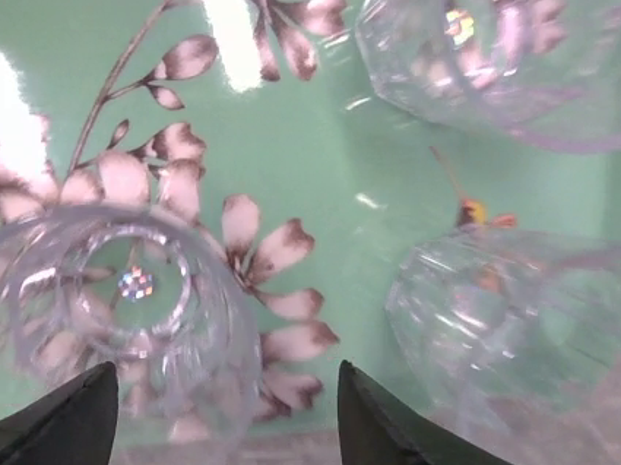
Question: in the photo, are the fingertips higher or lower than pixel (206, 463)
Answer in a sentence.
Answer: In the photo, the fingertips appear higher than pixel (206, 463).

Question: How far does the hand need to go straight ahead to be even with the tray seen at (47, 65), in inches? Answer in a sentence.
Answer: In the gripper's forward direction, the gap from the tips to the tray seen at (47, 65) measures 4.6 in.

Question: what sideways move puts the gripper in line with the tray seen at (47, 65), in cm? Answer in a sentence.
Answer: Seen from the wrist camera, the tray seen at (47, 65) is offset from the fingertips by 6.7 cm to the left.

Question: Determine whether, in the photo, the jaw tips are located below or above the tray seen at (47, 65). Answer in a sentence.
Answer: In the photo, the jaw tips are below the tray seen at (47, 65).

